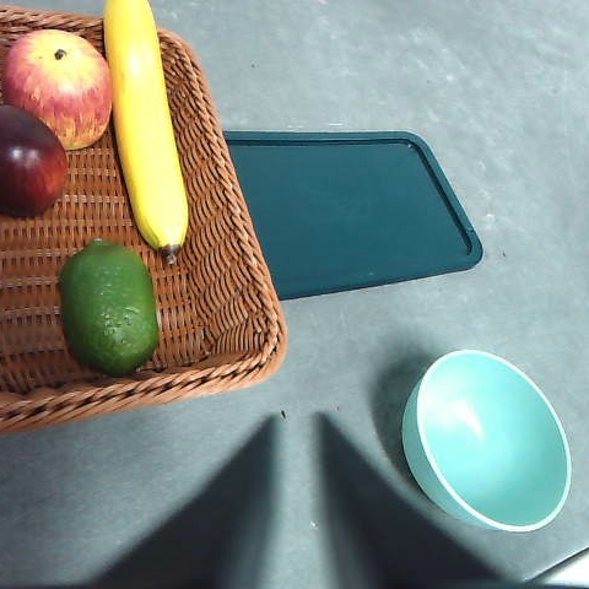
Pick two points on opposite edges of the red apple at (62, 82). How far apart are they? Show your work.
Physical size ≈ 6.1 cm
Opposite edges: (37, 115), (93, 45)
Size in the image = √((93 − 37)² + (115 − 45)²) = 90 px
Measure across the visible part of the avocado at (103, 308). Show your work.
Physical size ≈ 5.3 cm
Opposite edges: (61, 316), (154, 299)
Size in the image = √((154 − 61)² + (316 − 299)²) = 95 px
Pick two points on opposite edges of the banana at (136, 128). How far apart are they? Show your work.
Physical size ≈ 4.0 cm
Opposite edges: (116, 133), (172, 122)
Size in the image = √((172 − 116)² + (133 − 122)²) = 57 px
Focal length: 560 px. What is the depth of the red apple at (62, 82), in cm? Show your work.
Depth = focal length × physical size ÷ size in the image = 560 × 6.1 ÷ 90 = 38.0 cm
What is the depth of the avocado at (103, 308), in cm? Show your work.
Depth = focal length × physical size ÷ size in the image = 560 × 5.3 ÷ 95 = 31.2 cm
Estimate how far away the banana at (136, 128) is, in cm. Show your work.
Depth = focal length × physical size ÷ size in the image = 560 × 4.0 ÷ 57 = 39.3 cm
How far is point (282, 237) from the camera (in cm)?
45.3
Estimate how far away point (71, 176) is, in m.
0.397
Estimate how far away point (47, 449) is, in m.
0.316
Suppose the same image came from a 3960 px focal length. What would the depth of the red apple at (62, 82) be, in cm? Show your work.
Depth = focal length × physical size ÷ size in the image = 3960 × 6.1 ÷ 90 = 268.4 cm
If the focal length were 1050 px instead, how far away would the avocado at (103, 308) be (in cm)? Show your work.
Depth = focal length × physical size ÷ size in the image = 1050 × 5.3 ÷ 95 = 58.6 cm
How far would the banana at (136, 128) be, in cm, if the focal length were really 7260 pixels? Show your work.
Depth = focal length × physical size ÷ size in the image = 7260 × 4.0 ÷ 57 = 509.5 cm
